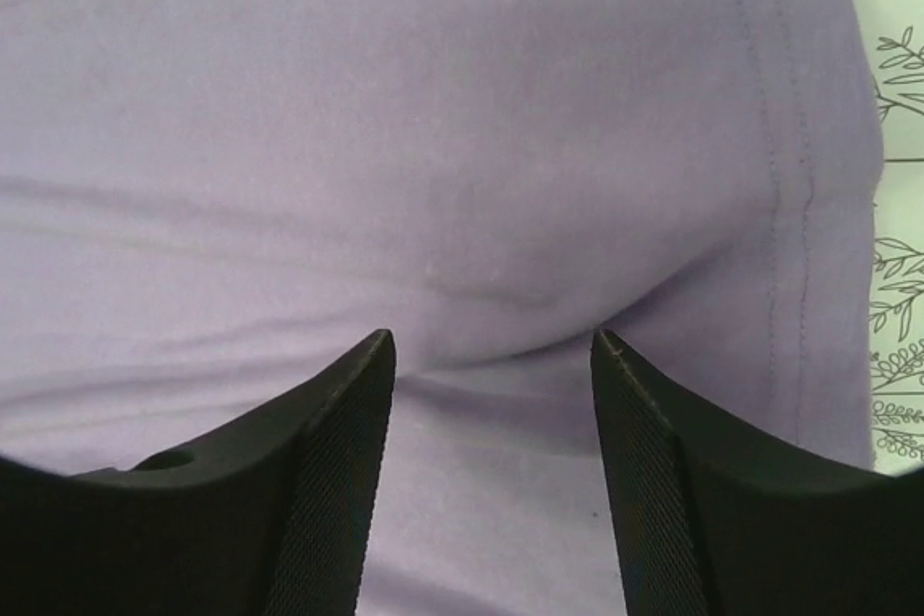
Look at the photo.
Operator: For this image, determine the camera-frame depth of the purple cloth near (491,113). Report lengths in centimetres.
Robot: 15.6
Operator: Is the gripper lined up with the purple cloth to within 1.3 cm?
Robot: no
